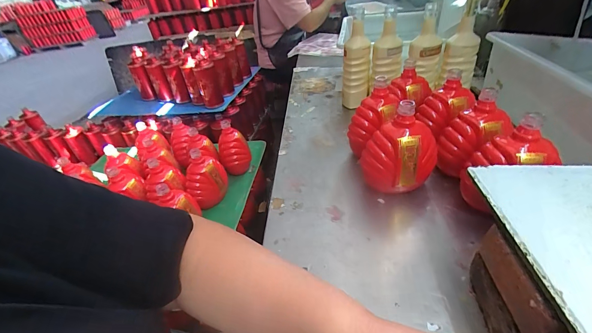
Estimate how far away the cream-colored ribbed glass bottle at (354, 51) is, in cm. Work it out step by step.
Opposite edges: (358, 7), (354, 109)
Physical size: about 29.0 cm
Apparent size = sqrt((358 - 354)^2 + (109 - 7)^2) = 102 px
Focal length: about 290 px
Distance = focal length * physical size / apparent size = 290 * 29.0 / 102 = 82.5 cm
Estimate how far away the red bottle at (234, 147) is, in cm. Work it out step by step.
Opposite edges: (228, 119), (238, 175)
Physical size: about 18.2 cm
Apparent size = sqrt((238 - 228)^2 + (175 - 119)^2) = 57 px
Distance = focal length * physical size / apparent size = 290 * 18.2 / 57 = 92.6 cm
